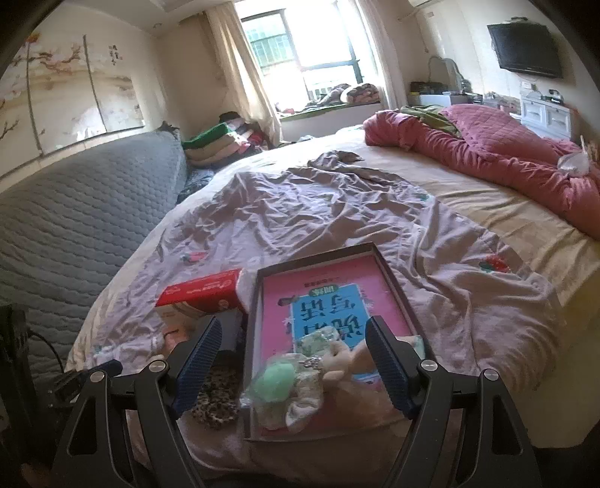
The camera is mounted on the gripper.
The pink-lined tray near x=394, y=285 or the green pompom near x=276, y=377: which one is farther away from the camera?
The pink-lined tray sits farther back.
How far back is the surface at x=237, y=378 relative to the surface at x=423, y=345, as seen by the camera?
The surface at x=237, y=378 sits 6.4 cm further back.
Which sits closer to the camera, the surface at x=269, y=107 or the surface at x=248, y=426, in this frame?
It looks like the surface at x=248, y=426 is nearer.
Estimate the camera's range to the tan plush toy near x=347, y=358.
21.3 cm or so.
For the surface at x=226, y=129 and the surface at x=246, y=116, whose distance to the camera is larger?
The surface at x=246, y=116, by depth.
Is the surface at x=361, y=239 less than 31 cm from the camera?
Nope.
